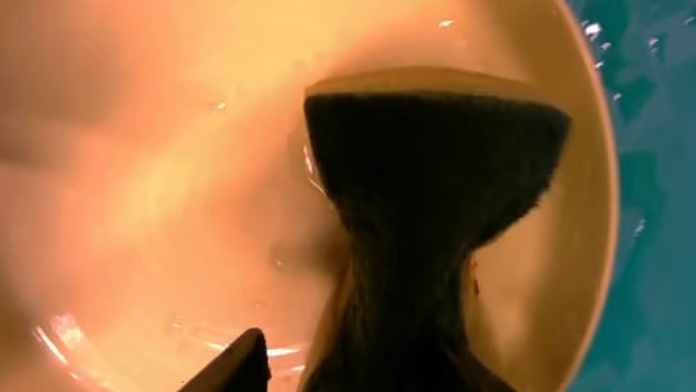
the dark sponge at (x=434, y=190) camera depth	8 cm
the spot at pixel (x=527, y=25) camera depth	11 cm
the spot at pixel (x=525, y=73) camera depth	11 cm
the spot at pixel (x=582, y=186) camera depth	11 cm
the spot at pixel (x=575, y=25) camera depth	11 cm
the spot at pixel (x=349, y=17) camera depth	11 cm
